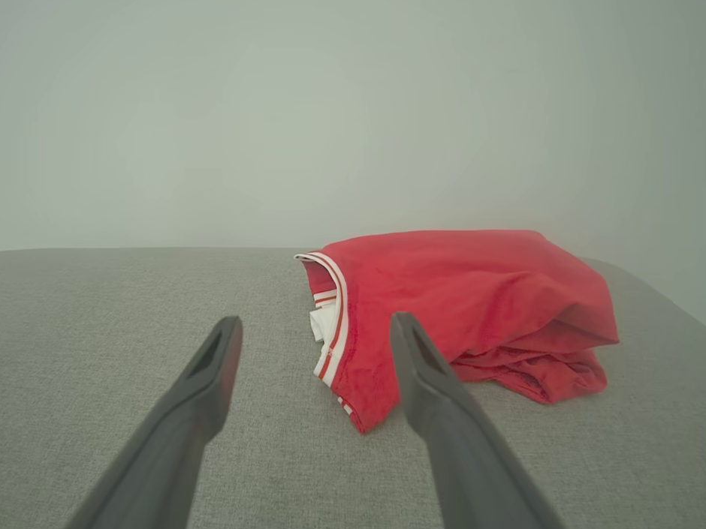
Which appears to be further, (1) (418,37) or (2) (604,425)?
(1) (418,37)

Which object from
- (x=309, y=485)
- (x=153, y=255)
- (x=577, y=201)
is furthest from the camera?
(x=577, y=201)

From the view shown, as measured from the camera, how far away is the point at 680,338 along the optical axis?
0.38 m

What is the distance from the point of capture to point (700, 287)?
73.0 cm

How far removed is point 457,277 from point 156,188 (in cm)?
63.2

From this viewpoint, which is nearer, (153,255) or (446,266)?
(446,266)

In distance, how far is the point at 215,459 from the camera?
0.23m

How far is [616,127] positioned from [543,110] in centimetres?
11.9

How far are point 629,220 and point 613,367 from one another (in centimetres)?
46.3

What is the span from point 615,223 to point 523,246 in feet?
1.59

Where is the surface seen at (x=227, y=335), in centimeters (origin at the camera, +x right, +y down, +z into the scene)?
(-3.3, 1.8, 9.4)

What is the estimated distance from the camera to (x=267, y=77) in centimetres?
62.5

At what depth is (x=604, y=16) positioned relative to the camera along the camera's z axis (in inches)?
22.94

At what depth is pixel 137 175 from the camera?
2.276 ft

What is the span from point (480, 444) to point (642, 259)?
811 millimetres

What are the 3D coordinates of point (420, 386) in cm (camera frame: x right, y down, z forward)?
(1.5, 2.8, 8.6)

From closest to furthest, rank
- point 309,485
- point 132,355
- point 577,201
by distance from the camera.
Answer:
point 309,485, point 132,355, point 577,201

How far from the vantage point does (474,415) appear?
0.08 metres

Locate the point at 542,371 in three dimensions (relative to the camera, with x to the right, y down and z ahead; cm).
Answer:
(14.0, 8.0, 28.7)

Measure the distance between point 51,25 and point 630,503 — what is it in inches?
37.12

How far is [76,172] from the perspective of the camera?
696 mm

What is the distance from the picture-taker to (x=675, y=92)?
0.61 m

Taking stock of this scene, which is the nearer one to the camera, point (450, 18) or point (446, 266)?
point (446, 266)
